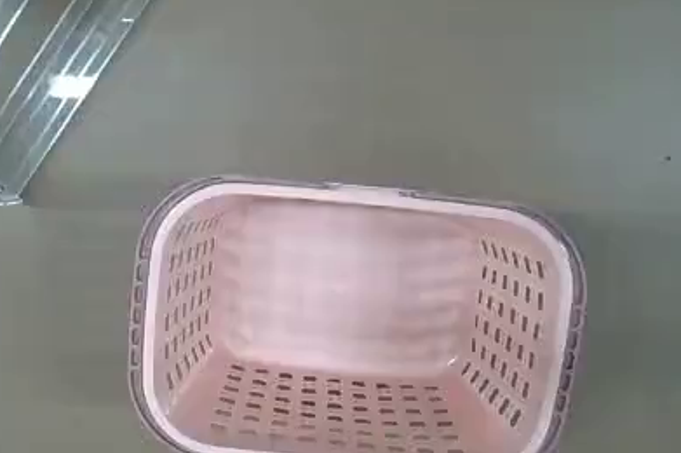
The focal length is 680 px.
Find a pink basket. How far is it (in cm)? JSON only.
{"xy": [391, 331], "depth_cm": 62.7}
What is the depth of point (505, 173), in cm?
60.4
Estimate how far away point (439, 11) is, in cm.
58.4
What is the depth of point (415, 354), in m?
0.630
